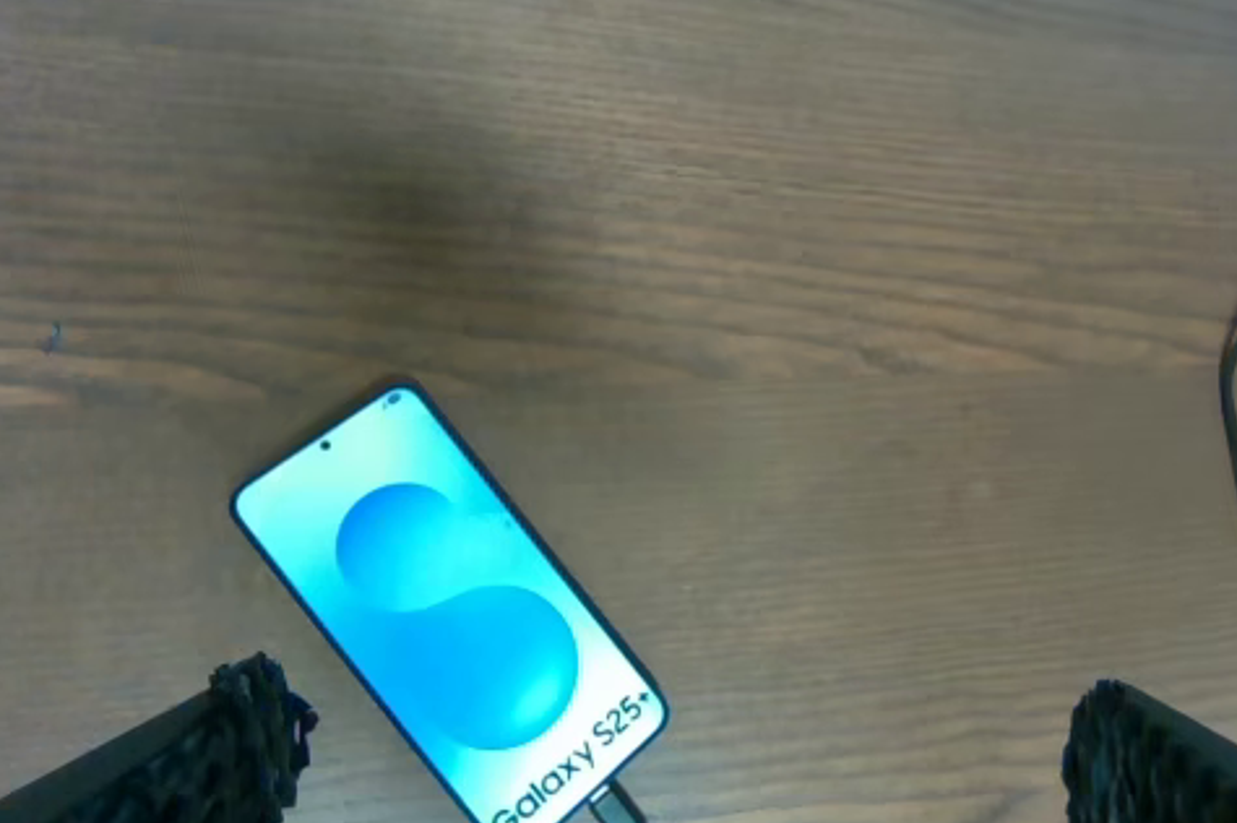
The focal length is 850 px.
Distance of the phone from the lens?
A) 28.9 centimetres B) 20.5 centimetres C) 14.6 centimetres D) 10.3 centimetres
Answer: A) 28.9 centimetres
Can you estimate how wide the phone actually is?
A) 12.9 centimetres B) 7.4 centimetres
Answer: B) 7.4 centimetres
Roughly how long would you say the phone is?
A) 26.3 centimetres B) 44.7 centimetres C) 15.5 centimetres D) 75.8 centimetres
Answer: C) 15.5 centimetres
